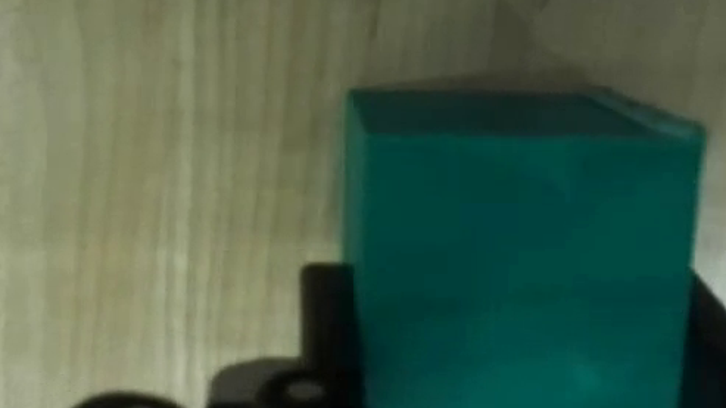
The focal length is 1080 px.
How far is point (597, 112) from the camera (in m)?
0.162
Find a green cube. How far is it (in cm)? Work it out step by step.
Pixel: (520, 287)
Opposite edges: (350, 269), (692, 273)
Size in the image = sqrt((692 - 350)^2 + (273 - 269)^2) = 342 px
Physical size: about 4.5 cm
Depth = focal length * physical size / size in the image = 1080 * 4.5 / 342 = 14.2 cm
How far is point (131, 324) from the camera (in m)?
0.197
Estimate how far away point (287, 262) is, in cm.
19.4
